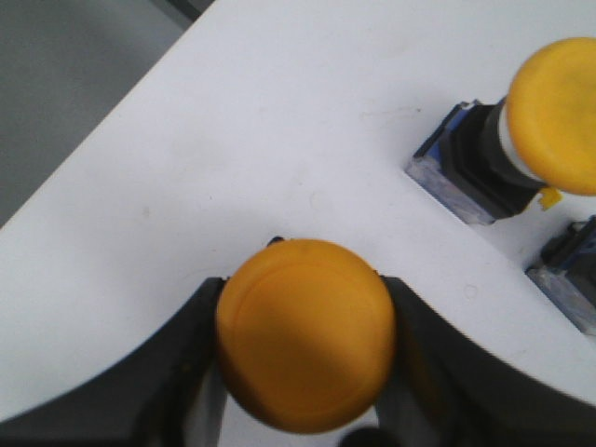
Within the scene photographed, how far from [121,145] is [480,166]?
127 mm

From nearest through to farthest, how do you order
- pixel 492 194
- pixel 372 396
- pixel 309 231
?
pixel 372 396, pixel 492 194, pixel 309 231

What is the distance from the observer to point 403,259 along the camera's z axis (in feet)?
0.58

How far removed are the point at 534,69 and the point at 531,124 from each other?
0.045 feet

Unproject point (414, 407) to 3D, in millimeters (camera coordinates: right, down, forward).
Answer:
(23, 40, 90)

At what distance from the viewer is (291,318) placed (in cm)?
9.5

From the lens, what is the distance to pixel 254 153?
0.580ft

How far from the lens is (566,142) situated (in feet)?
0.34

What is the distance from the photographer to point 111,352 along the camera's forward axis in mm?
164

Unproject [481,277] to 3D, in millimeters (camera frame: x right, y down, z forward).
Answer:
(70, 29, 177)

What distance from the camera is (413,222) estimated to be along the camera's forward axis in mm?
178

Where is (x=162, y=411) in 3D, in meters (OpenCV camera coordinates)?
(-0.020, 0.030, 0.066)

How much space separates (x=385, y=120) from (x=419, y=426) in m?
0.12

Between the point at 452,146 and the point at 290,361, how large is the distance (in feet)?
0.29

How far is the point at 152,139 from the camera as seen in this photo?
174 millimetres

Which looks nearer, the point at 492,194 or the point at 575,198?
the point at 492,194

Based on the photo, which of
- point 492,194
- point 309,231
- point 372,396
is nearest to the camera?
point 372,396

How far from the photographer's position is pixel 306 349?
3.68 inches

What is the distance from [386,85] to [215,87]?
68 millimetres

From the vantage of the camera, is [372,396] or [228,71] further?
[228,71]

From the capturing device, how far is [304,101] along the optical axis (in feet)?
0.59

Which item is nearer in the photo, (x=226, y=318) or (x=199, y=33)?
(x=226, y=318)

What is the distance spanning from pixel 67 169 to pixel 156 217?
0.122ft
